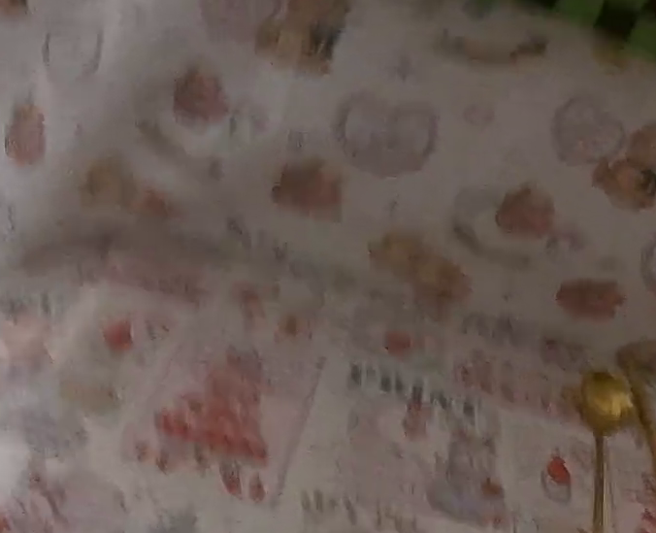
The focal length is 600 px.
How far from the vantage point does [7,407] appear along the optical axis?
0.189 m

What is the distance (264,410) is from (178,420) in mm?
31

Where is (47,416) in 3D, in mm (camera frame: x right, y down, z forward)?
(-97, 47, 183)

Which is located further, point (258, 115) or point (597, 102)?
point (258, 115)

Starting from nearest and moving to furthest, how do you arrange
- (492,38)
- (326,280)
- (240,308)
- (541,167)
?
(492,38)
(541,167)
(240,308)
(326,280)

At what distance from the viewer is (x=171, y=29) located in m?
0.209

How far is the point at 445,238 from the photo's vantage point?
0.243 m

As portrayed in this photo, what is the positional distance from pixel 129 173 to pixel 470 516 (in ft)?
0.631

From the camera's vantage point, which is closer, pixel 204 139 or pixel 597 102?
pixel 597 102

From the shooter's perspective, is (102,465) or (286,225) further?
(286,225)

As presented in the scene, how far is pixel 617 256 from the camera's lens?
231 mm

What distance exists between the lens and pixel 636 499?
0.200 metres

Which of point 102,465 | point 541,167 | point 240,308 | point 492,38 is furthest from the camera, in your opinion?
point 240,308

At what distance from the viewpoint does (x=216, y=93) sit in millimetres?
221

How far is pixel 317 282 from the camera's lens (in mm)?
268

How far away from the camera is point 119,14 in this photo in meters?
0.208

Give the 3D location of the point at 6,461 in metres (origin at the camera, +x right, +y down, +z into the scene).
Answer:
(-0.106, 0.058, 0.166)

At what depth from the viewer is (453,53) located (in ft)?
0.652

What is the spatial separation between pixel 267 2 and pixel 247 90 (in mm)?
35

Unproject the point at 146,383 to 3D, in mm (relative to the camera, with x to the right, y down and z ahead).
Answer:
(-65, 40, 204)

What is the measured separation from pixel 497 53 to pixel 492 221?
6.9 cm

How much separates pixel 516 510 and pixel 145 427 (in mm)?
132

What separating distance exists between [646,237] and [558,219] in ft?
0.131
